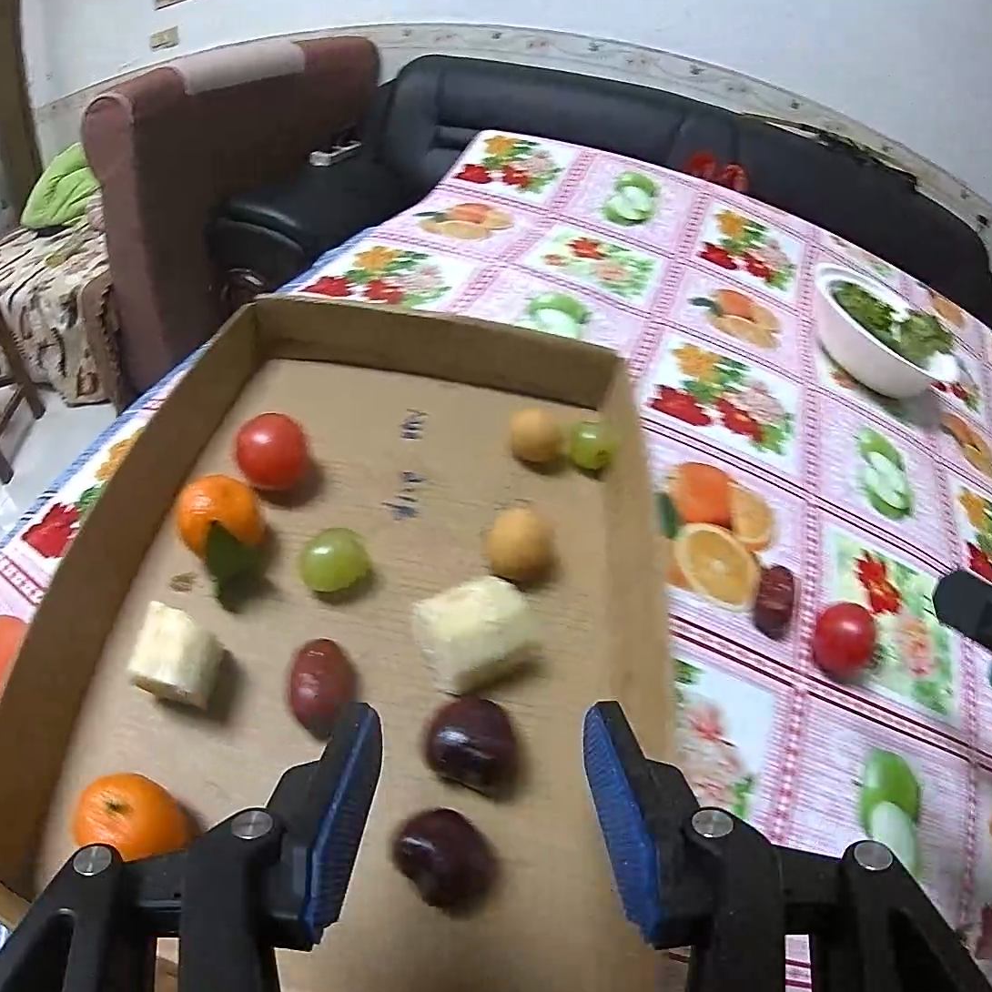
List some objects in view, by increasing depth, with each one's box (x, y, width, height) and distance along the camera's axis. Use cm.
- dark purple fruit: [392, 808, 106, 104]; 13.9 cm
- white fruit chunk: [127, 602, 95, 107]; 15.3 cm
- dark purple fruit: [424, 696, 95, 99]; 15.9 cm
- dark purple fruit: [287, 639, 70, 100]; 16.9 cm
- white fruit chunk: [413, 576, 126, 118]; 17.5 cm
- green leafy vegetable: [205, 521, 56, 89]; 18.8 cm
- green grape: [299, 527, 72, 66]; 19.5 cm
- red cherry tomato: [812, 602, 64, 79]; 20.0 cm
- red cherry tomato: [235, 413, 74, 78]; 21.2 cm
- dark purple fruit: [753, 564, 43, 75]; 21.7 cm
- green grape: [569, 421, 50, 51]; 25.4 cm
- green leafy vegetable: [831, 281, 123, 86]; 31.9 cm
- white bowl: [814, 265, 144, 134]; 33.3 cm

